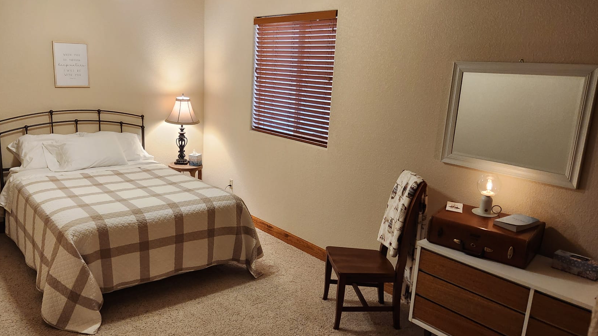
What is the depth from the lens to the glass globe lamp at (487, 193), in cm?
265.0
